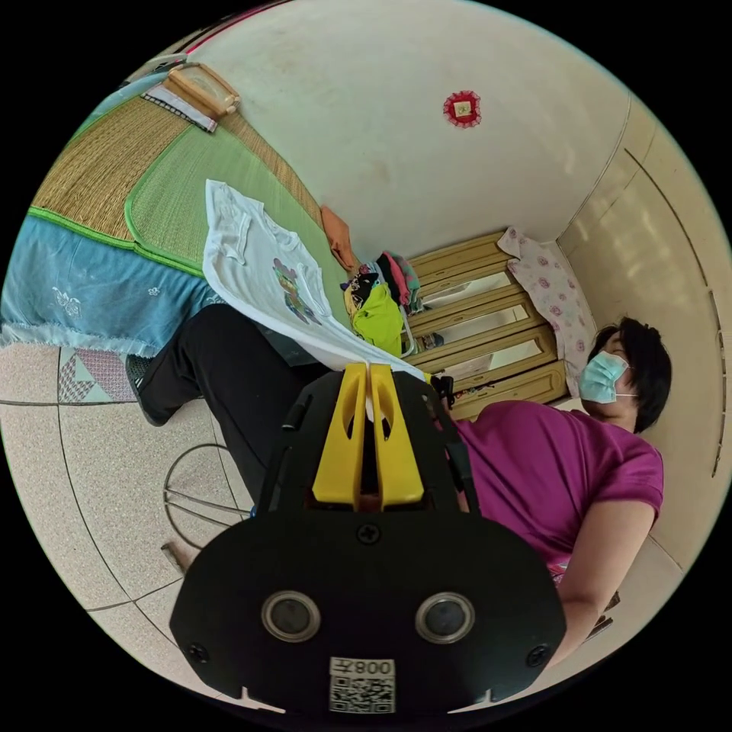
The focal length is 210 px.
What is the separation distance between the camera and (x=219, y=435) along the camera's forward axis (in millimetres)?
786

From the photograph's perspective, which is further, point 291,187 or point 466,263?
point 466,263

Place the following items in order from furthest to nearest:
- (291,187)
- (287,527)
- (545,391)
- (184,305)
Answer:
(545,391) > (291,187) > (184,305) > (287,527)

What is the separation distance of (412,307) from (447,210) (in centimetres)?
96.7

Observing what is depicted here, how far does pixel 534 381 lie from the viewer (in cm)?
164.9

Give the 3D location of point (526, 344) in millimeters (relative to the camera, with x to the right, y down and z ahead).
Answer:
(1526, -272, 1739)

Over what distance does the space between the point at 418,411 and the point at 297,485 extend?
0.184 ft

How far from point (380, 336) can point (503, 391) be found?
1.38m

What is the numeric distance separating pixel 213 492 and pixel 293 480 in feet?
3.25

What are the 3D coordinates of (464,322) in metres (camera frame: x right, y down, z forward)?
(0.926, -0.484, 1.923)

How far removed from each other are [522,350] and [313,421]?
2261mm

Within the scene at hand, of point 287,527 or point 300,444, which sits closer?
point 287,527

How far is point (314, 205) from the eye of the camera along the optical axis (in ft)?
3.54

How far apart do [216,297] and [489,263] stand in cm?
230.8

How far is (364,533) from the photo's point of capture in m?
0.05

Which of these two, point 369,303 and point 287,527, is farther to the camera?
point 369,303

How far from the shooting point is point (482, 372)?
184.3cm

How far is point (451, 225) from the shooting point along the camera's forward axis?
1.64 m

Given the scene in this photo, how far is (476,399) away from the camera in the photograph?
183.4 cm

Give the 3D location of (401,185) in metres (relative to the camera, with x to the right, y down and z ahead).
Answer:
(0.229, -1.306, 1.155)

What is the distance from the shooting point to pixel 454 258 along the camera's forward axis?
1924 mm

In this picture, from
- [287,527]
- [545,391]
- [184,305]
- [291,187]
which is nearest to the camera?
[287,527]

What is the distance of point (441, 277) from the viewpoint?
6.421ft
